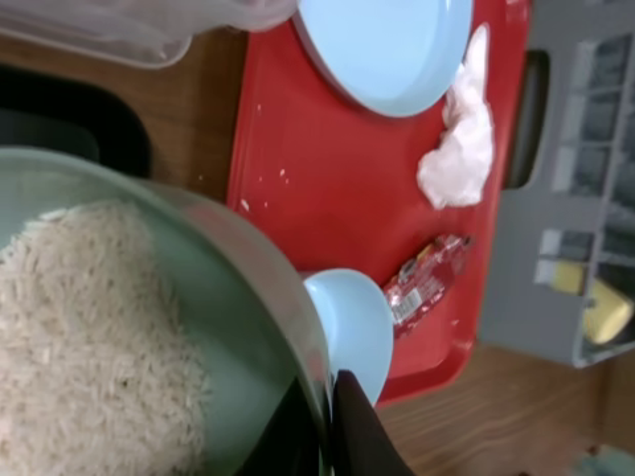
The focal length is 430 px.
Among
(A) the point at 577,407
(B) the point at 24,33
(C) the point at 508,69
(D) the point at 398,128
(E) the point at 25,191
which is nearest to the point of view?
(E) the point at 25,191

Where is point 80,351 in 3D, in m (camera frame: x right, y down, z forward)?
(-0.058, 0.028, 0.106)

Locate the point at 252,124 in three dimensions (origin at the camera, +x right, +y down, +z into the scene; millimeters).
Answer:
(-38, -66, 253)

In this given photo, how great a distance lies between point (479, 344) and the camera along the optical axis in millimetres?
475

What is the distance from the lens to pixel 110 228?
0.108m

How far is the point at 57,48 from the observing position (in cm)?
18.8

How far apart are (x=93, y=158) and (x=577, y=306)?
415 mm

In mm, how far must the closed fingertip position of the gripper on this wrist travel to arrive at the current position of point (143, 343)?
48

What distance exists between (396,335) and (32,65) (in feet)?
0.953

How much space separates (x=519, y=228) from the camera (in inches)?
17.46

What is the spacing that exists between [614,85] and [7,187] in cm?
47.5

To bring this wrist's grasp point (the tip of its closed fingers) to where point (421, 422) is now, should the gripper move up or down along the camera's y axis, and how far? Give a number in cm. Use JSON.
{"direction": "down", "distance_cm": 14.9}

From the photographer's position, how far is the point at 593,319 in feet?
1.474

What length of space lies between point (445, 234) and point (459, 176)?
0.066 m

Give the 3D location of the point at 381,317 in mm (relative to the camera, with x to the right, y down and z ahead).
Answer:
(43, 53, 285)

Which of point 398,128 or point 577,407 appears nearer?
point 398,128

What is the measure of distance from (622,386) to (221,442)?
1.053 metres

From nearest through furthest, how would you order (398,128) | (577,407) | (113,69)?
1. (113,69)
2. (398,128)
3. (577,407)

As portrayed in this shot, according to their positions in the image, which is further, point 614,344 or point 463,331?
point 614,344

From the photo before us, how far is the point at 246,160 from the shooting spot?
25.4 centimetres

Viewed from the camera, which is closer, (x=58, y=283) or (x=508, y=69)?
(x=58, y=283)

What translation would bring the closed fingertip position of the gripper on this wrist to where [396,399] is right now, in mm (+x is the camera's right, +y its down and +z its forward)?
(66, 104, 267)

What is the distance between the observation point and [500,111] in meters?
0.420

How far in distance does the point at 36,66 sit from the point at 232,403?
0.552 ft

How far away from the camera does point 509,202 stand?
17.81 inches

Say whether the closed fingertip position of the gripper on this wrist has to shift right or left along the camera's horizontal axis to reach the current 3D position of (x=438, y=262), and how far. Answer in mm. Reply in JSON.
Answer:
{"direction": "right", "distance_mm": 100}

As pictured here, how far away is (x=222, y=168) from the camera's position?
0.248 m
